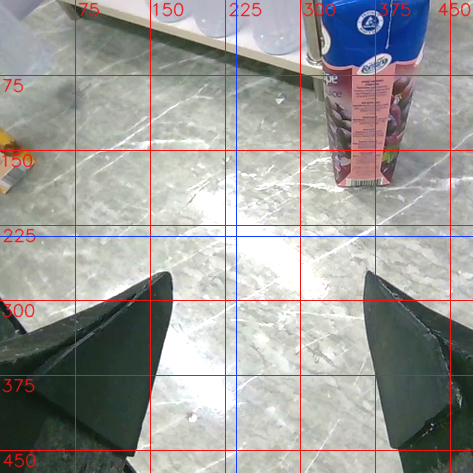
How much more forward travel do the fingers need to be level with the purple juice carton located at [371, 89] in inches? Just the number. 7.4
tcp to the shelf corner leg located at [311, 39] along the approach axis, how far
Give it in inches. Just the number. 13.2
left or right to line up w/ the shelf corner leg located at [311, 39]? right
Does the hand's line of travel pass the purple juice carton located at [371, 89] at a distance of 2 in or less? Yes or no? No
